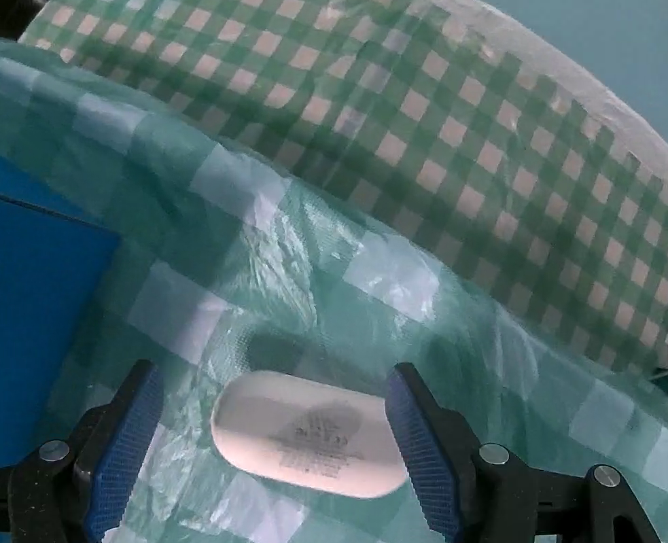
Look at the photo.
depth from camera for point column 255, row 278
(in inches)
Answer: 6.2 inches.
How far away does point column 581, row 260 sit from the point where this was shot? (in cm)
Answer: 52.1 centimetres.
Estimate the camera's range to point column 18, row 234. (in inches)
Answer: 3.6 inches.
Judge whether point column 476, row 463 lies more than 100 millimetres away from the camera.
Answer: No.
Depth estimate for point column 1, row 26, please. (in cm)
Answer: 59.6 centimetres.
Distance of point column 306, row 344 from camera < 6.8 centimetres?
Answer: No.
